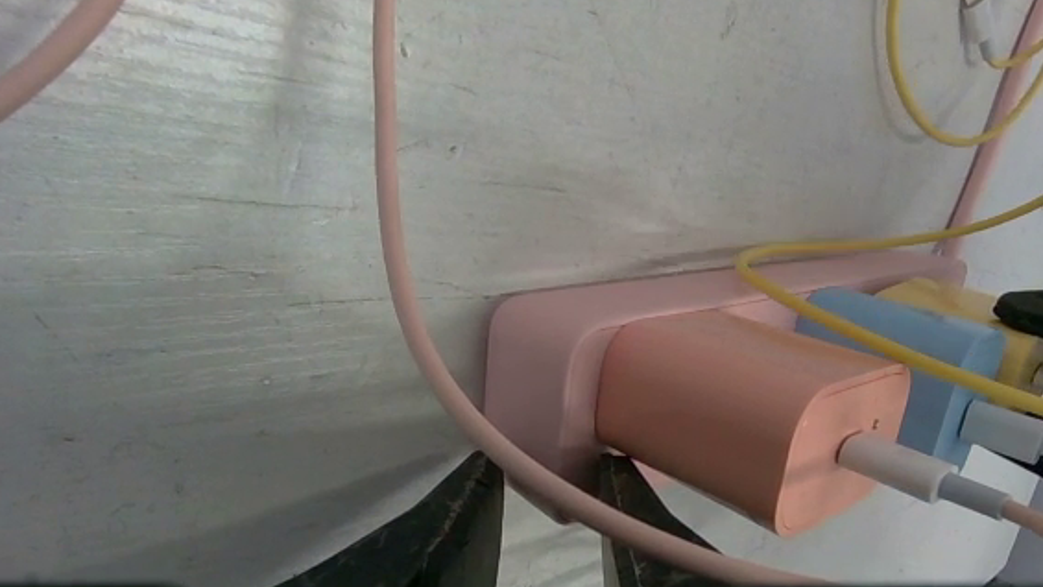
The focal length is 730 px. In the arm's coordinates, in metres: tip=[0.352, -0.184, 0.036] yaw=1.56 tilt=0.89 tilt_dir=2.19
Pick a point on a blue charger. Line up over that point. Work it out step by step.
Blue charger: at (964, 344)
Going straight down, the gripper lands at: (549, 470)
Error right in the picture ≈ 0.083 m
Error up in the picture ≈ 0.019 m
Picture right, in the arm's axes = (cos(yaw), sin(yaw)) = (cos(1.56), sin(1.56)) = (0.011, 1.000)
Picture up, in the arm's axes = (-sin(yaw), cos(yaw)) = (-1.000, 0.011)
Move = error right × picture right + error up × picture up = 0.083 × (0.011, 1.000) + 0.019 × (-1.000, 0.011) = (-0.018, 0.083) m
New position = tip + move = (0.352, -0.184) + (-0.018, 0.083) = (0.334, -0.101) m
Distance to move = √((-0.018)² + 0.083²) = 0.085 m
Lined up before the move (within 0.02 m)? 0.085 ≥ 0.02, so no
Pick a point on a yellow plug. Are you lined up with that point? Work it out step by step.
Yellow plug: at (1025, 353)
Going straight down, the gripper lands at: (549, 470)
Error right in the picture ≈ 0.108 m
Error up in the picture ≈ 0.012 m
Picture right, in the arm's axes = (cos(yaw), sin(yaw)) = (cos(1.56), sin(1.56)) = (0.011, 1.000)
Picture up, in the arm's axes = (-sin(yaw), cos(yaw)) = (-1.000, 0.011)
Move = error right × picture right + error up × picture up = 0.108 × (0.011, 1.000) + 0.012 × (-1.000, 0.011) = (-0.011, 0.108) m
New position = tip + move = (0.352, -0.184) + (-0.011, 0.108) = (0.341, -0.076) m
Distance to move = √((-0.011)² + 0.108²) = 0.109 m
Lined up (within 0.02 m)? 0.109 ≥ 0.02, so no
